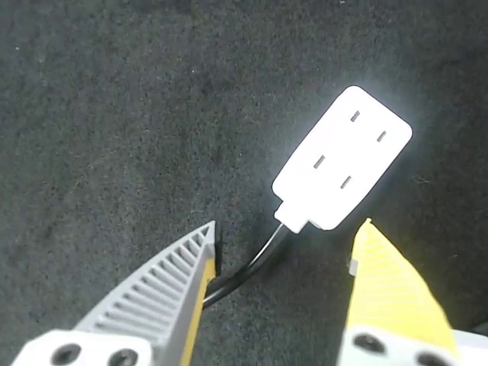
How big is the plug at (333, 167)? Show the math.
Physical span ≈ 5.7 cm
Opposite edges: (287, 227), (383, 105)
Span in the image = sqrt((383 - 287)^2 + (227 - 105)^2) = 155 px
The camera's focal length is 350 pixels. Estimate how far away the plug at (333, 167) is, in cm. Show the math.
Distance from the camera = focal length * physical span / span in the image = 350 * 5.7 / 155 = 12.9 cm
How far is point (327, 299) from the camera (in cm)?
14.5
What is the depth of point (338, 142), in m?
0.127
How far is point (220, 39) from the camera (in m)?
0.149
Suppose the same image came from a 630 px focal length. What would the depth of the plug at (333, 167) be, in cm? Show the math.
Distance from the camera = focal length * physical span / span in the image = 630 * 5.7 / 155 = 23.2 cm
